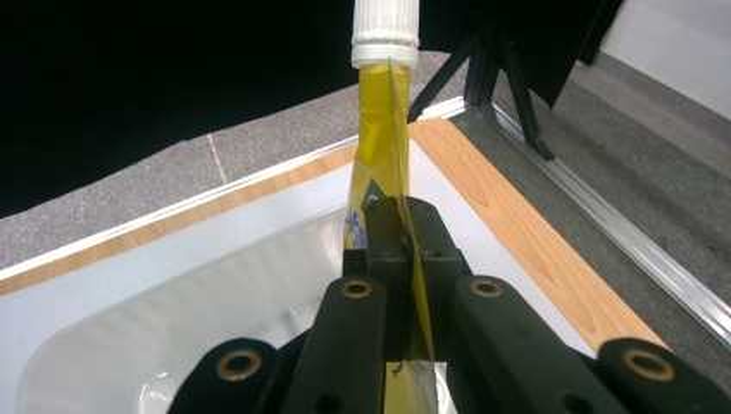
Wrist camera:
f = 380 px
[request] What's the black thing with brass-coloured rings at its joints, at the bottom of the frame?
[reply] a robot gripper
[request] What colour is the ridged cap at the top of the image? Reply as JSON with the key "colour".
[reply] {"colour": "white"}
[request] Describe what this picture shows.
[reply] A black gripper holds the edge of a yellow, white-capped package over a clear plastic tray on a white, wood-edged table, with grey carpet behind.
[request] Please report the distance between the lens and the surface at [418, 290].
[reply] approx. 7.9 centimetres
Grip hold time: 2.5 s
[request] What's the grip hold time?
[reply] 2.5 s
[request] Say the depth of the thin pouch at [380, 163].
[reply] approx. 12.4 centimetres
